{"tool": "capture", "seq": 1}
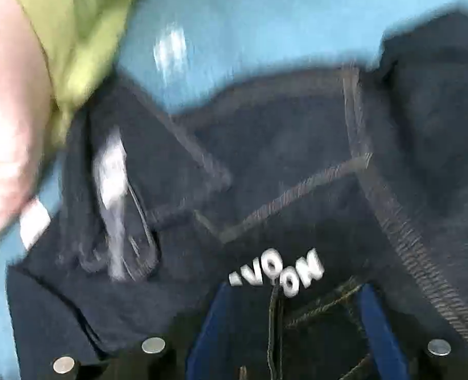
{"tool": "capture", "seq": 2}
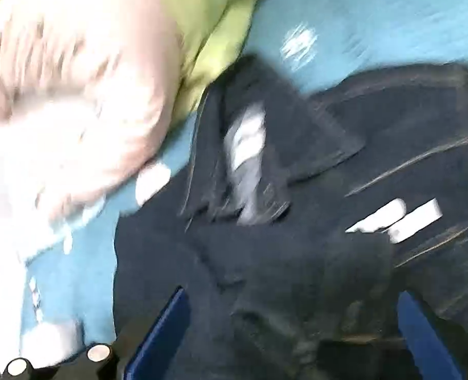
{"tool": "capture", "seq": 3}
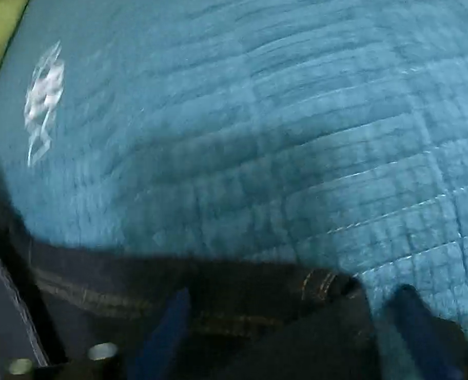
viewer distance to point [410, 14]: 12cm.
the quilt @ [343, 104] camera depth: 12cm.
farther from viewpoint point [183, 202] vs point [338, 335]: Point [183, 202].
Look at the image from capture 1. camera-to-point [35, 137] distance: 32cm.
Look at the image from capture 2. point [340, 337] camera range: 17cm.
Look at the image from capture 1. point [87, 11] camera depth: 35cm.
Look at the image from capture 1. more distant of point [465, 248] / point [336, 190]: Point [336, 190].
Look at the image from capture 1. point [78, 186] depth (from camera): 28cm.
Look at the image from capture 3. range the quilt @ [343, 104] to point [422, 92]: 4cm.
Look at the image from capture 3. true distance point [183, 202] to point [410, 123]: 10cm.
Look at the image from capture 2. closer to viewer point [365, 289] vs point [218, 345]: Point [365, 289].
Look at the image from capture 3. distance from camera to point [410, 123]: 11cm.
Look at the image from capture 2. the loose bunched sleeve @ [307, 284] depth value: 21cm.
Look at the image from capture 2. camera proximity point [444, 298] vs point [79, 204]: Point [444, 298].
